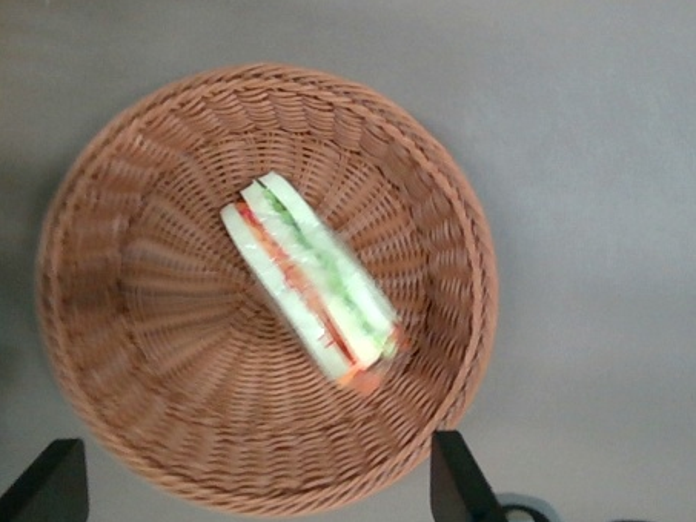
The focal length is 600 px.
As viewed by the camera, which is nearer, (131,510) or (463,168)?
(463,168)

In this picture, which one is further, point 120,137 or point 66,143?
point 66,143

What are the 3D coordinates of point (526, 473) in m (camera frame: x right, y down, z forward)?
(0.135, 0.160, 0.455)

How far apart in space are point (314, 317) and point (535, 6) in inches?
10.35

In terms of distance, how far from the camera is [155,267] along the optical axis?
415mm

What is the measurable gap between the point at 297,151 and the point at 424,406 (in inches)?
7.54

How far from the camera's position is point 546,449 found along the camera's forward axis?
45.2 cm

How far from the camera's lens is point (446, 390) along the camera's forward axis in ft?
1.28

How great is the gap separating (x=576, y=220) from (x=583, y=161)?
41 millimetres

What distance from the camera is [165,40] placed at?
15.81 inches

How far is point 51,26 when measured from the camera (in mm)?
400

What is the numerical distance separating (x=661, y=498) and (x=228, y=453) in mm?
328

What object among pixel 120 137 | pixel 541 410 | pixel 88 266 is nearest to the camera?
pixel 120 137

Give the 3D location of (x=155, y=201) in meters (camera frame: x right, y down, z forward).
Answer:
(-0.131, -0.041, 0.406)

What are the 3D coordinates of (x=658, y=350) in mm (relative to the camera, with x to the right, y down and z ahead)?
(228, 66, 439)

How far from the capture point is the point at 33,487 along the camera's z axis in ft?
0.40

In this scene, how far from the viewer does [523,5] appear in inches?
15.70

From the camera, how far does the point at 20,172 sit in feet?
1.36

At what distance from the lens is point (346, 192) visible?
0.40m

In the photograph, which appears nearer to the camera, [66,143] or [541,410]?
[66,143]

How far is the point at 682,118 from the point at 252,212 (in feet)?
1.00

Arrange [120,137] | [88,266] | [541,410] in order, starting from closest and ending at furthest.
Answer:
[120,137], [88,266], [541,410]

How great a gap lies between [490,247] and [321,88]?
0.468 feet
